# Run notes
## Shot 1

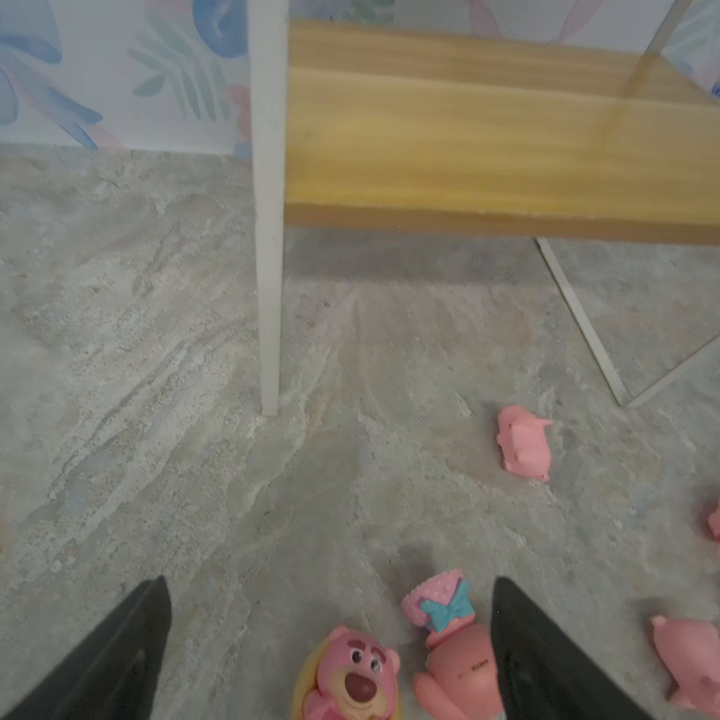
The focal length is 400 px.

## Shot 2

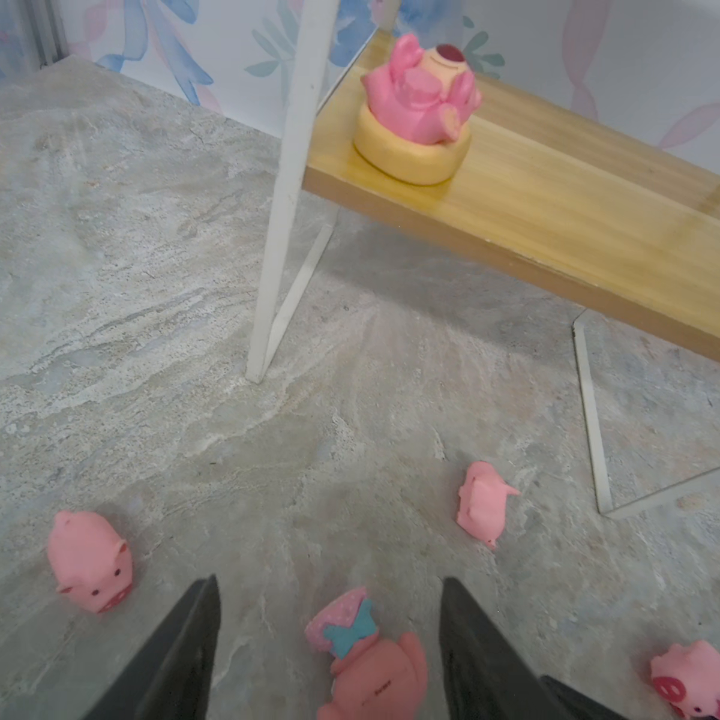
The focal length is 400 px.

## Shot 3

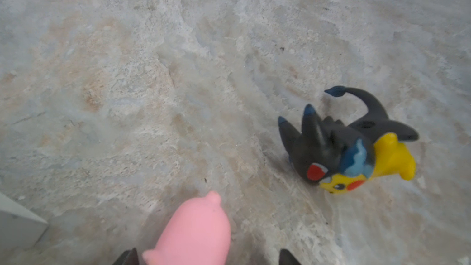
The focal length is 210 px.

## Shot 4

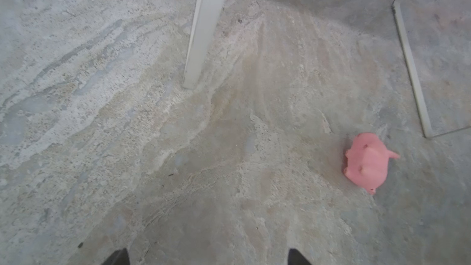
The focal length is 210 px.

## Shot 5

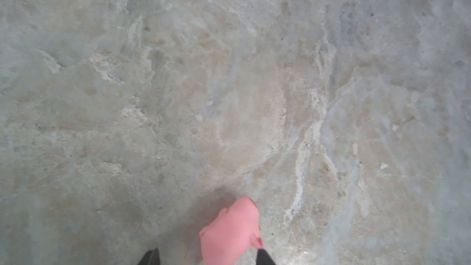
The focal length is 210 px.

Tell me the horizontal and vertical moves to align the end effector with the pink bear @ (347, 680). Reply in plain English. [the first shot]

I'd say 0.4 inches to the right and 4.5 inches down.

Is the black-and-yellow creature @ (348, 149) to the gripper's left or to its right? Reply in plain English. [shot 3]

Looks like right.

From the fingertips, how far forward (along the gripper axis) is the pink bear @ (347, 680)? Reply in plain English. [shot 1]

1.6 inches in the pointing direction.

